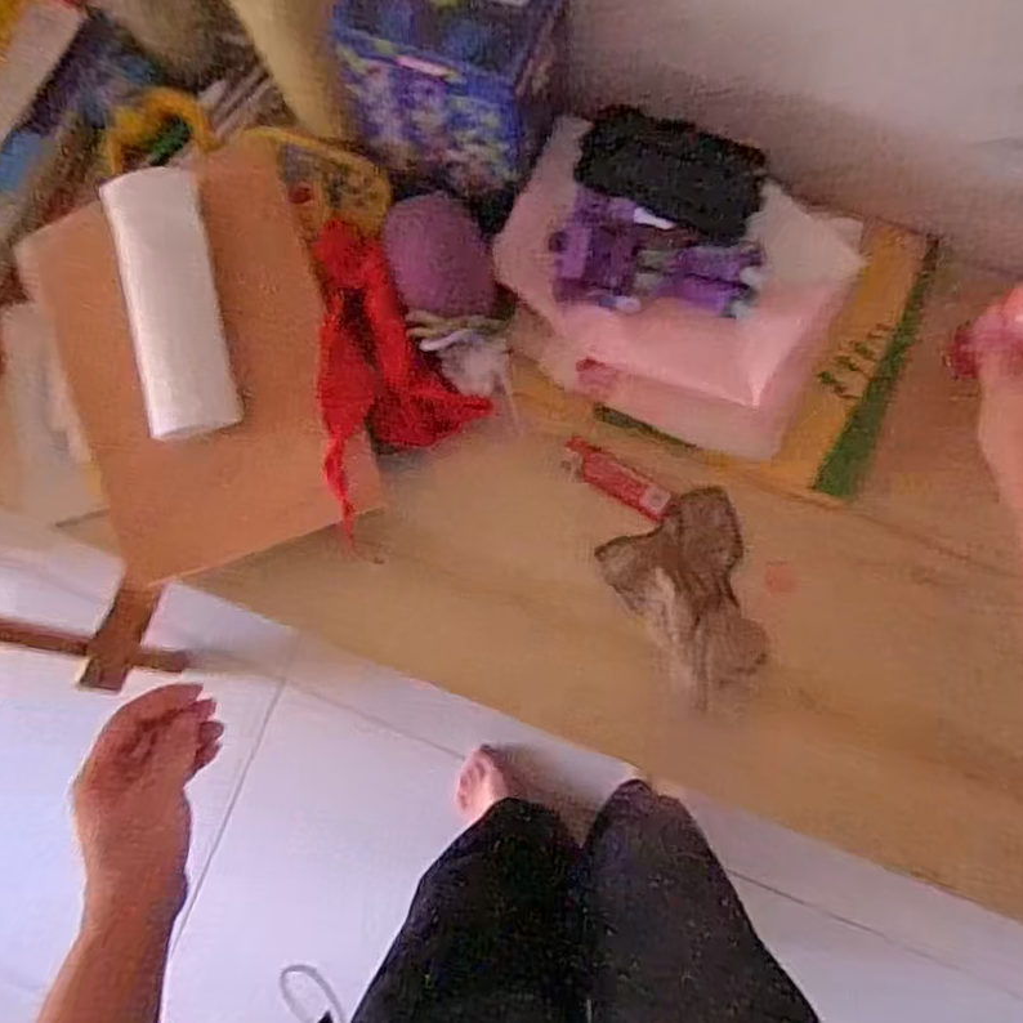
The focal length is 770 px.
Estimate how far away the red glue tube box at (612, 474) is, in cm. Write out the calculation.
Endpoints: (565, 447), (666, 509)
True size ≈ 8.2 cm
Size in pixels = √((666 − 565)² + (509 − 447)²) = 119 px
Depth = focal length × true size / size in pixels = 770 × 8.2 / 119 = 53.1 cm
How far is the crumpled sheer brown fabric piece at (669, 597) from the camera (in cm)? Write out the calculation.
Endpoints: (628, 534), (737, 698)
True size ≈ 13.0 cm
Size in pixels = √((737 − 628)² + (698 − 534)²) = 197 px
Depth = focal length × true size / size in pixels = 770 × 13.0 / 197 = 50.8 cm
